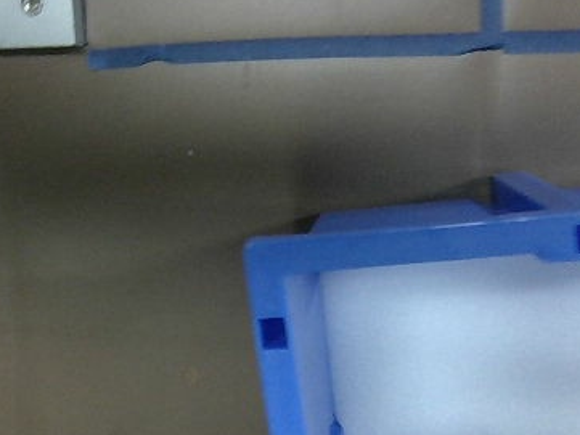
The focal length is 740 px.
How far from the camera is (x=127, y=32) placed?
34.6 centimetres

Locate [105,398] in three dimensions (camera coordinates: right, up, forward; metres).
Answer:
(-0.094, -0.093, 0.371)

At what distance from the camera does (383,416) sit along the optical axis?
0.354 metres

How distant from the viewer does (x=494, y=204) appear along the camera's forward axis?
34.0 centimetres

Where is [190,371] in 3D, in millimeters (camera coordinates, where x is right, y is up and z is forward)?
(-50, -77, 364)

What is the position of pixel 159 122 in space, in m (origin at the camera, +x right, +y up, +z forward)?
(-0.061, 0.045, 0.351)

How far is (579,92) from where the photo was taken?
33.0 centimetres

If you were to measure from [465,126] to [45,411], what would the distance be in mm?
252

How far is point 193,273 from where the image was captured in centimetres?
35.8

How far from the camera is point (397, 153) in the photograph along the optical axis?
34.2cm

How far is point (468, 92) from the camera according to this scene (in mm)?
335

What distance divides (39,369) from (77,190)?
9.7 centimetres

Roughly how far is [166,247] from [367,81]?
0.122 m

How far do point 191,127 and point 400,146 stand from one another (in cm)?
9.7

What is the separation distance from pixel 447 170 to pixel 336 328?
0.088 metres

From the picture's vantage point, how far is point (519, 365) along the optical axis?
343mm

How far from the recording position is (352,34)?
1.104 ft
